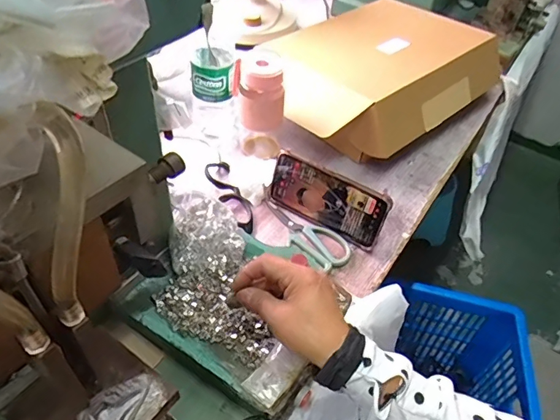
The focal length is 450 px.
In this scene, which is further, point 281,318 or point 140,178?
point 281,318

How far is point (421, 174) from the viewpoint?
72.0cm

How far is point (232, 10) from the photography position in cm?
91.5

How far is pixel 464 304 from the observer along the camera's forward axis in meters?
0.966

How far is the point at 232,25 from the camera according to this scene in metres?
0.923

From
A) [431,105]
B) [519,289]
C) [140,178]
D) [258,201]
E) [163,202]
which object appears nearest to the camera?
[140,178]

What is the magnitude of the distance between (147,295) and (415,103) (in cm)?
66.8

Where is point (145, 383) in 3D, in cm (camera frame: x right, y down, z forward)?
(-8.0, 10.3, 26.9)

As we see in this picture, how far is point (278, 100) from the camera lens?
2.252ft

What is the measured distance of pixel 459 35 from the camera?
2.922ft

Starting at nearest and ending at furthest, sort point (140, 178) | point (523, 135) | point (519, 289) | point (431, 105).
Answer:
point (140, 178) < point (431, 105) < point (519, 289) < point (523, 135)

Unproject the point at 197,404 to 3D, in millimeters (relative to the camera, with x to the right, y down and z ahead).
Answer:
(-75, 178, 409)

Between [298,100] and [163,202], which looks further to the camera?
[298,100]

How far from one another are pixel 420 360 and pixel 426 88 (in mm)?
696

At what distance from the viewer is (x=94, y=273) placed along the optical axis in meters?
0.208

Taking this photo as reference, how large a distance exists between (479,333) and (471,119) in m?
0.487

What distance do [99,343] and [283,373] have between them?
6.77 inches

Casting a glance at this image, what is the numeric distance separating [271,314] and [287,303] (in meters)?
0.018

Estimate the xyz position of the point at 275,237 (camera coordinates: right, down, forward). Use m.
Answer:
(-0.006, 0.038, 0.614)

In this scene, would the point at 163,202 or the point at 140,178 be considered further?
the point at 163,202

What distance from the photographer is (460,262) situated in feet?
5.294

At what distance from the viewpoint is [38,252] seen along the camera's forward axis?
17.4cm

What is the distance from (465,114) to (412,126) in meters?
0.124
